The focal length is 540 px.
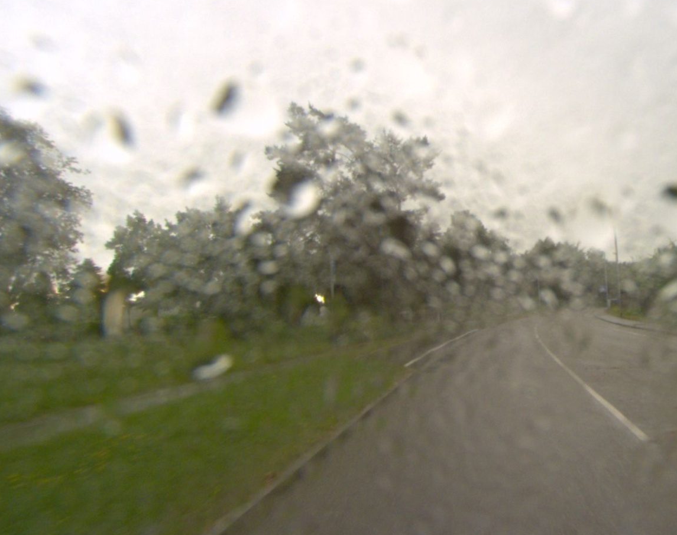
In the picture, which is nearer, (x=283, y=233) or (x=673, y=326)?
(x=673, y=326)

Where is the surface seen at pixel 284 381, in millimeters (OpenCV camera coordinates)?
(-948, 2339, 11467)

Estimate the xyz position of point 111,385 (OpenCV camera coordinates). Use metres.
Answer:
(-4.54, 2.57, 13.00)

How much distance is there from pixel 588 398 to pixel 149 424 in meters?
7.00

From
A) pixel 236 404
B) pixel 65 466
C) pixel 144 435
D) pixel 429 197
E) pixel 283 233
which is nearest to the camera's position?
pixel 65 466

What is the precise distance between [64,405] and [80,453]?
17.4 feet

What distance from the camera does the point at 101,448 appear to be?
21.6ft

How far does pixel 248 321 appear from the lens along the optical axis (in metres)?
46.4

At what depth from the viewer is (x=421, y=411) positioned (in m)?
8.81

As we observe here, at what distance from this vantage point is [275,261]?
30327 mm

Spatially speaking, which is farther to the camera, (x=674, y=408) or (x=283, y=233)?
(x=283, y=233)

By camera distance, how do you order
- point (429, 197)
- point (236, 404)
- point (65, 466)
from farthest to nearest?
point (429, 197) > point (236, 404) > point (65, 466)

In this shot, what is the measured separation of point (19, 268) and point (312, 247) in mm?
11655

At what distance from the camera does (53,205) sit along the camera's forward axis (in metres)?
28.2

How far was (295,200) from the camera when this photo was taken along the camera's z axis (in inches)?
1214

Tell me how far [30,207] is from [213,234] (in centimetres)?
1415

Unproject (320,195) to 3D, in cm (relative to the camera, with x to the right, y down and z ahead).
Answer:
(-48, -367, 2999)

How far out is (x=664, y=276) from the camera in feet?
112

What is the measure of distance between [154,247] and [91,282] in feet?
149

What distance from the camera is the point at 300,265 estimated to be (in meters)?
33.8

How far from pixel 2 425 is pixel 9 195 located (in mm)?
21217

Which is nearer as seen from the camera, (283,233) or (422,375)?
(422,375)

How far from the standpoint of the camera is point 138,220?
157 ft
